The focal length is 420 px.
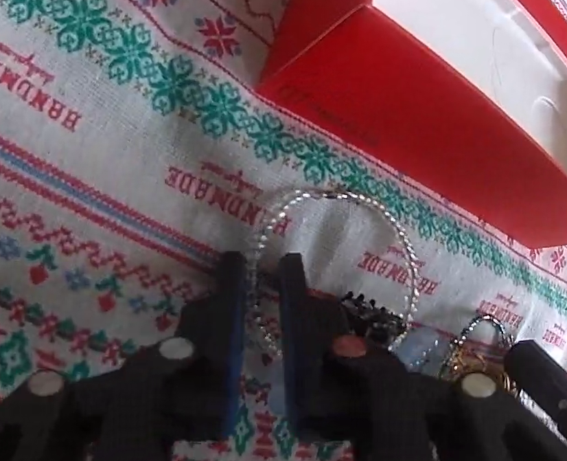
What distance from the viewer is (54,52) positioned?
0.092 meters

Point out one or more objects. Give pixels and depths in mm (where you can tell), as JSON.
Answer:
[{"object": "dark clip", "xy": [366, 313], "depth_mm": 131}, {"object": "patterned cloth", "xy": [3, 86], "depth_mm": 84}, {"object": "clear bead bracelet", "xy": [387, 220]}]

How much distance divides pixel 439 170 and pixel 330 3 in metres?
0.076

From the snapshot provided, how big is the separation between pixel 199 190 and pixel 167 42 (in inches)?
1.76

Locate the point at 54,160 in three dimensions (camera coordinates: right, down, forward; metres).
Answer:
(-0.057, -0.016, 0.093)

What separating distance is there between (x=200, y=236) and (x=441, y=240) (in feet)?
0.308

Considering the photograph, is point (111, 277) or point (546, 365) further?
point (546, 365)

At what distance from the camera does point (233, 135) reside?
121 millimetres

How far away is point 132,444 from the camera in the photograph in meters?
0.060

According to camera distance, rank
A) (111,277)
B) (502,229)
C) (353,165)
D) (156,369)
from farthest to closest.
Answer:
(502,229)
(353,165)
(111,277)
(156,369)

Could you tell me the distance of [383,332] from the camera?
0.131 m

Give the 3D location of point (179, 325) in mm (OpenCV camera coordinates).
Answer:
(-23, 22, 92)

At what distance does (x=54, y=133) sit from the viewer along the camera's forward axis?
9.3 centimetres

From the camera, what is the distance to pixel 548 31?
161 mm

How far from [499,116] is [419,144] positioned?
33mm

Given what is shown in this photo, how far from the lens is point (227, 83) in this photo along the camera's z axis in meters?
0.122

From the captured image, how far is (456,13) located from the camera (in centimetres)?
13.4

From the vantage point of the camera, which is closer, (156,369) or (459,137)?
(156,369)
